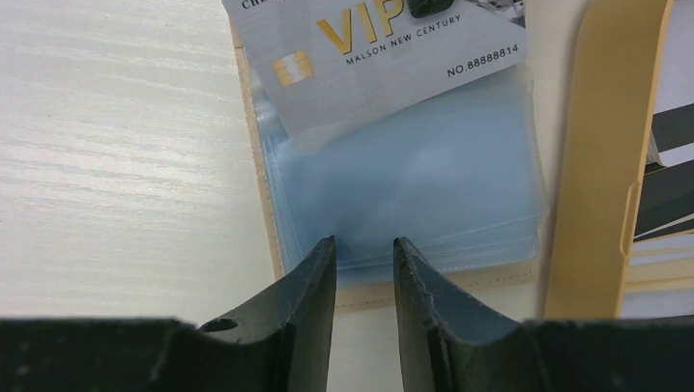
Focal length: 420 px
From where the picture was taken, the spot at pixel (79, 258) is about 146 millimetres away.
Relative to the camera, the spot at pixel (351, 163) sits at a depth of 146 millimetres.
The spot at pixel (12, 242) is at a depth of 141 millimetres.
Between the spot at pixel (481, 285) and the spot at pixel (200, 142), the lens is nearest to the spot at pixel (200, 142).
The direct distance between the spot at pixel (385, 140) and the spot at pixel (351, 163) works out to 14 millimetres.
Looking through the camera, the spot at pixel (138, 297) is about 152 millimetres away.
From where the picture was taken, the spot at pixel (385, 140) is about 146 millimetres away.
